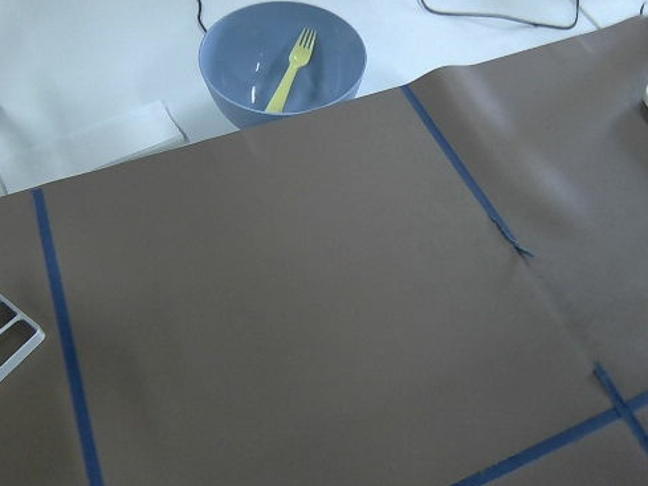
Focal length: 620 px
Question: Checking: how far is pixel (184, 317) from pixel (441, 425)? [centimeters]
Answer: 23.0 cm

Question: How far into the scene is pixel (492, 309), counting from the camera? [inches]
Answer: 21.3 in

